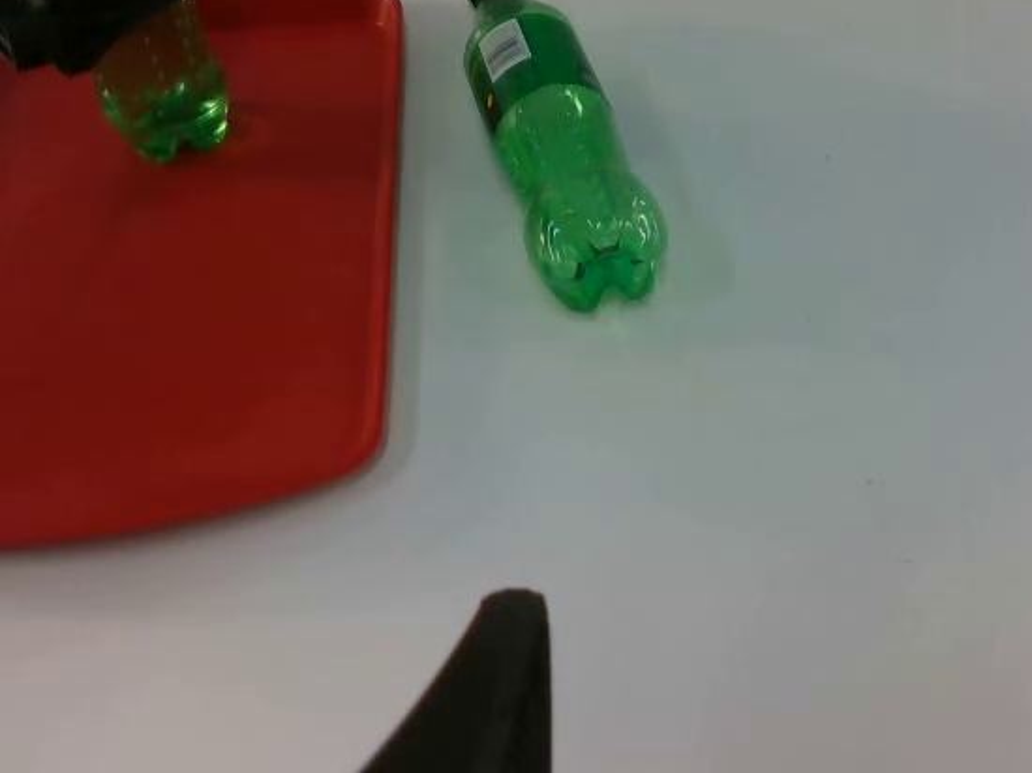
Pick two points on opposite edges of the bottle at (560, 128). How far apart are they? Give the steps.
Physical size: about 5.6 cm
Edge pixels: (500, 157), (608, 106)
Size in the image = sqrt((608 - 500)^2 + (157 - 106)^2) = 119 px
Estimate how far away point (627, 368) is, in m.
0.495
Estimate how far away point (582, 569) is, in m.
0.432
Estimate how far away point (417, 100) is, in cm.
62.2
